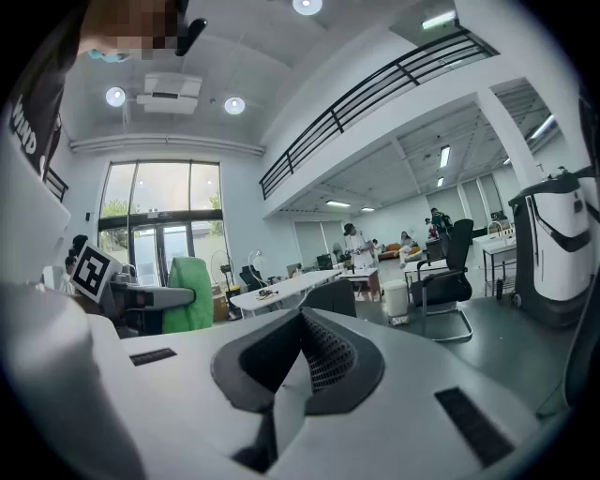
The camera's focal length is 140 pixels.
the surface at (x=308, y=242) vs the surface at (x=217, y=281), which is further away
Reply in plain English. The surface at (x=308, y=242), I'd say.
how far away is the surface at (x=286, y=156) from the camera in this shot
Give it in centimetres. Reply in plain English. 356 cm from the camera.
What distance separates the surface at (x=417, y=240) from the camera (centimetres)? Reply in plain English. Maybe 509 cm.
Please tell me the depth of the surface at (x=336, y=135) as seen from the camera. Give it in centimetres. Reply in plain English. Looks like 240 cm.
Range to the surface at (x=212, y=253) (centimetres)? Reply in plain English. Somewhere near 356 cm.
So how far away from us is the surface at (x=281, y=121) in this picture (centimetres)? Reply in plain English. Depth: 350 cm.
